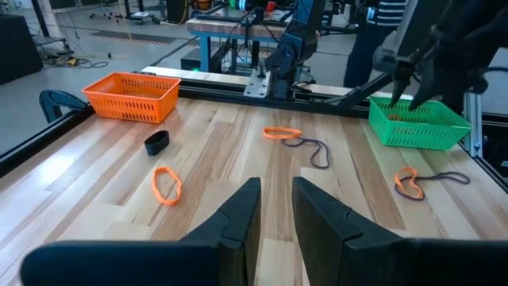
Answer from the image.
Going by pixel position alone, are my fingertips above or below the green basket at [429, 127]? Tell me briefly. In the image, the fingertips are below the green basket at [429, 127].
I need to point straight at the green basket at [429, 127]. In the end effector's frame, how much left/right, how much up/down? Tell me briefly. Go 293 mm right and 68 mm down.
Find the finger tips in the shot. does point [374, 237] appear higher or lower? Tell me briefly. In the shot, point [374, 237] appears lower than the finger tips.
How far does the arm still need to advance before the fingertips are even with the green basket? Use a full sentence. Moving straight along its axis, the tool tip reaches the level of the green basket after 334 mm.
